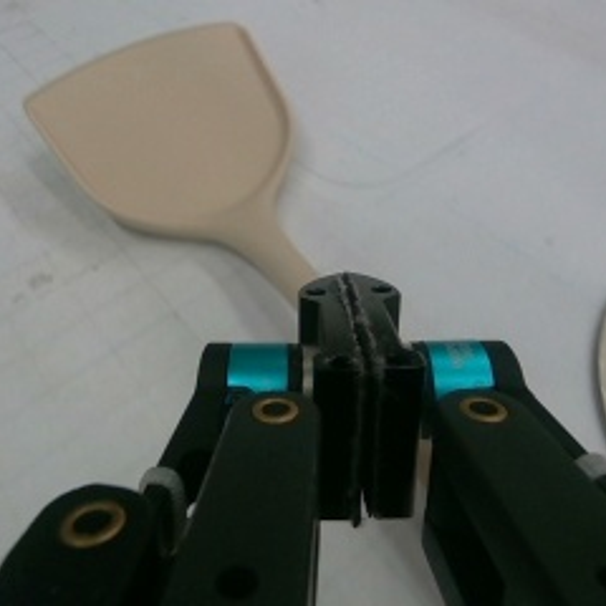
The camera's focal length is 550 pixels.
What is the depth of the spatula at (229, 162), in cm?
21.7
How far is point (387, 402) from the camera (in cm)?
7.5
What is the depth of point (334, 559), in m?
0.138
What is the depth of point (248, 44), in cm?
23.4
